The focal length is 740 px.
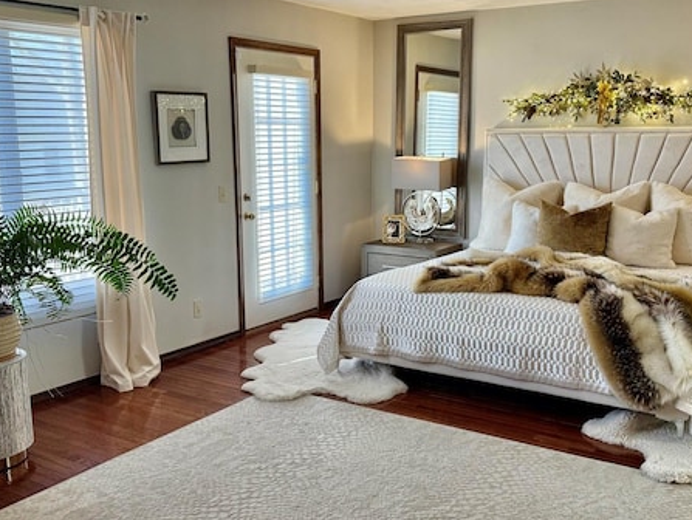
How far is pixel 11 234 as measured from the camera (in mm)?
3359

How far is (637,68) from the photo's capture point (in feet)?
17.6

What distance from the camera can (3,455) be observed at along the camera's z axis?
3323 millimetres

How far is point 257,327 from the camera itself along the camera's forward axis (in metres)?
5.72

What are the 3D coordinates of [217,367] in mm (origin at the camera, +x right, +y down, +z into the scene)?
(-834, 701, 4827)

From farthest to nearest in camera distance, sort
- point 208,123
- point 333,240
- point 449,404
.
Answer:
point 333,240 → point 208,123 → point 449,404

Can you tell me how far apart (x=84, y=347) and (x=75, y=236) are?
1.24 meters

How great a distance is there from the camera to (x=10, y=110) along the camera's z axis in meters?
3.94

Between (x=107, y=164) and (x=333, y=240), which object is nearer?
(x=107, y=164)

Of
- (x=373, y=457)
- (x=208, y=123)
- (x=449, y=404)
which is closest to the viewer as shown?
(x=373, y=457)

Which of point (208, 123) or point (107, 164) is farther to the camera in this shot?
point (208, 123)

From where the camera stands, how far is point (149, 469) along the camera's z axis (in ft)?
11.0

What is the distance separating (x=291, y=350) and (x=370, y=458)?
1.79 m

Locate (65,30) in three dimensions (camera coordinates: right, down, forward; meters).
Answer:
(-1.55, -1.27, 4.17)

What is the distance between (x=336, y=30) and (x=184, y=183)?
2.08 m

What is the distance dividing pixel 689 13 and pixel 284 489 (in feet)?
14.0

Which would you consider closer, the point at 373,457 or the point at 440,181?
the point at 373,457

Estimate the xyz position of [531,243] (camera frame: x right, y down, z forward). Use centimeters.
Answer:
(128, -11, 507)

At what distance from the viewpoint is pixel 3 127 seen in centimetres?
392

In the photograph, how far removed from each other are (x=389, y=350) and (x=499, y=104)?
8.67 feet

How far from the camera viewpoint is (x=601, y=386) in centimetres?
361

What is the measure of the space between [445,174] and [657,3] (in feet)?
6.41

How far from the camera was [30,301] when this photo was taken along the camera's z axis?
417 centimetres
